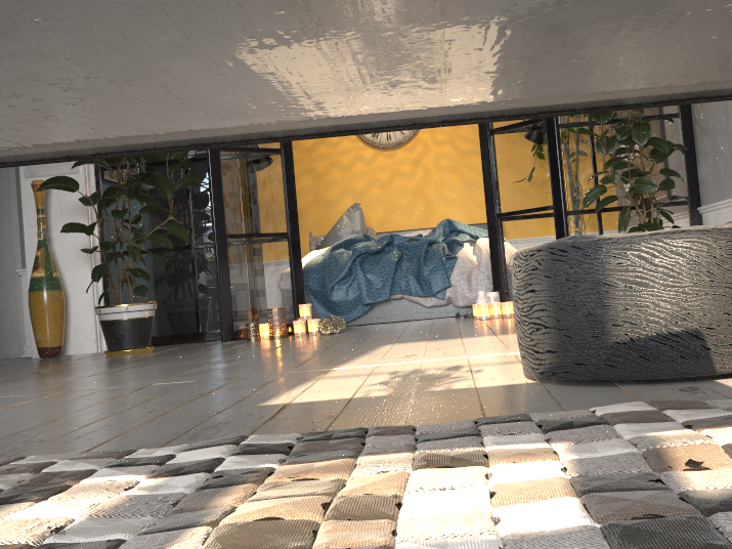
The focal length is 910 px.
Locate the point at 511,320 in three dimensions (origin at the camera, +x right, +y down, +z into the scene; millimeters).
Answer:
(863, 270, 5346)

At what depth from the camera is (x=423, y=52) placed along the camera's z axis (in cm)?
72

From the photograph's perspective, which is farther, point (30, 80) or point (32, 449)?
point (32, 449)

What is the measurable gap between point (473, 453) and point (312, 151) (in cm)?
760

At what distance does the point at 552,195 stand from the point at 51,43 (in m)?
5.10

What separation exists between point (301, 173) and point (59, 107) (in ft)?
26.2

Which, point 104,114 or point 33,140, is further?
point 33,140

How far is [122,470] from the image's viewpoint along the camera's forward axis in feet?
4.72

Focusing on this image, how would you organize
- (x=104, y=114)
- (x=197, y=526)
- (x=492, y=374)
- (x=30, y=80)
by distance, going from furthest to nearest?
(x=492, y=374) → (x=197, y=526) → (x=104, y=114) → (x=30, y=80)

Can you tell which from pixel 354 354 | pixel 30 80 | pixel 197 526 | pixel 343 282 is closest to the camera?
pixel 30 80

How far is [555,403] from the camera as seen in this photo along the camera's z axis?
6.13 ft

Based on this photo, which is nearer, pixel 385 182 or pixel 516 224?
pixel 516 224

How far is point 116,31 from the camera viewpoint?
1.97 ft

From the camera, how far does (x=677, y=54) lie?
788 mm

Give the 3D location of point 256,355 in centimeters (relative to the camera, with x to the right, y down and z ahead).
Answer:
(-50, 37, 422)

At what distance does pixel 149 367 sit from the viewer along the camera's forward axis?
4150 mm

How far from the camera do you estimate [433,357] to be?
320 centimetres

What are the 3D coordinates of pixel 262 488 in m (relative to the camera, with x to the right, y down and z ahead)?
(-0.14, 0.28, 1.23)

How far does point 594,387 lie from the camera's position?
2054 mm

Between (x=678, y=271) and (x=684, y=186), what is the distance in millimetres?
4188

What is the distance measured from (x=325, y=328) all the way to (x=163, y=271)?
108 cm

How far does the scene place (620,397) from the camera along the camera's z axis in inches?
73.0

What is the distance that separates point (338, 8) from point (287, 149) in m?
5.50
